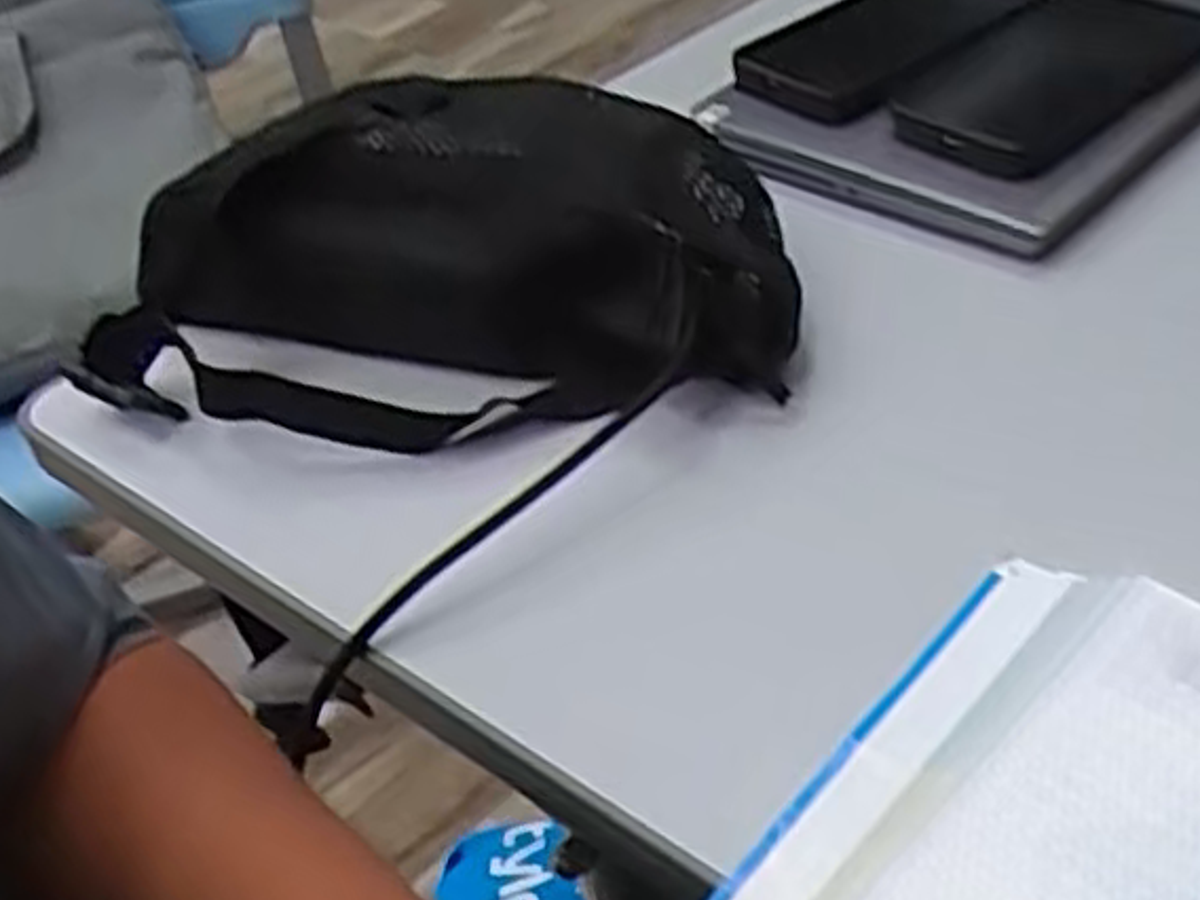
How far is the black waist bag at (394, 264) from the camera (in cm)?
53.1
